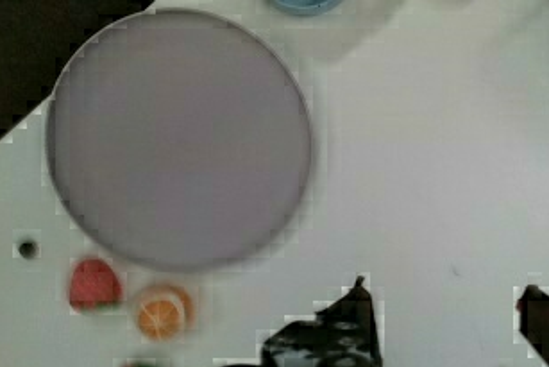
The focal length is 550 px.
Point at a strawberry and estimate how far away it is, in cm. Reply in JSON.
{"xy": [95, 283], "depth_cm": 53.0}
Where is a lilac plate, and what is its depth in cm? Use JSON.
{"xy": [179, 135], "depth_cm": 50.2}
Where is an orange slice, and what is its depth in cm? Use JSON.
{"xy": [163, 312], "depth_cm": 52.0}
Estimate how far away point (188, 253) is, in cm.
50.5
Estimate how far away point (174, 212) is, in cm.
50.7
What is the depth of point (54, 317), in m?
0.54
